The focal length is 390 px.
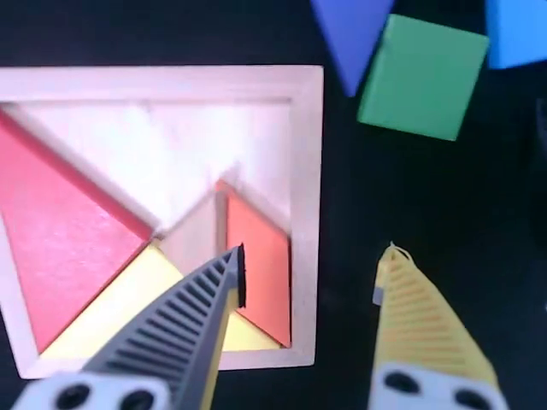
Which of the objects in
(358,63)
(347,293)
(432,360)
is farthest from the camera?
(347,293)

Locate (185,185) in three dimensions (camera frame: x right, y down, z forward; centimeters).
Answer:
(-2.8, -0.5, 13.9)

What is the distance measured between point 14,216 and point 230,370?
10.4cm

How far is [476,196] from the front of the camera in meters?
0.15

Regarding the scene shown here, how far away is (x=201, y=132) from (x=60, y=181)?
0.167 ft

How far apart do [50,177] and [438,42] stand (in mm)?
135

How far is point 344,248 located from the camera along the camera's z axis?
151 millimetres

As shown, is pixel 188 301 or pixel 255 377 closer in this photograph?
pixel 188 301

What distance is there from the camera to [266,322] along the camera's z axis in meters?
0.16

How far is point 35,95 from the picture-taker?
12.7 cm

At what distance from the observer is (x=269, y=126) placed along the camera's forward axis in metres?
0.13

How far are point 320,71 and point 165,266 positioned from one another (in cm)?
9.0

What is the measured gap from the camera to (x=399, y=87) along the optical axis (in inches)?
5.02

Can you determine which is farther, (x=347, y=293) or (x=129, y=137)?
(x=347, y=293)

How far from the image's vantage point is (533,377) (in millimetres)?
175

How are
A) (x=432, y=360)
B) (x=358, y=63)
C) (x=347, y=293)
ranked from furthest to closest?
(x=347, y=293) > (x=358, y=63) > (x=432, y=360)

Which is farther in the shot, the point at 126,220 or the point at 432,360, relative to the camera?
the point at 126,220

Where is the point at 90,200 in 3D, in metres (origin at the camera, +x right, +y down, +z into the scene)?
(-0.061, 0.000, 0.136)

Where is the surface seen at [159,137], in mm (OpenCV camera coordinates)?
(-36, -21, 134)

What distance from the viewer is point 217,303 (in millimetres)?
102

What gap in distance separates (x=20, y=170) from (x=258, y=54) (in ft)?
0.29

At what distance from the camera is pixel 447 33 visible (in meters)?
0.12

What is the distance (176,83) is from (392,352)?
0.10 meters
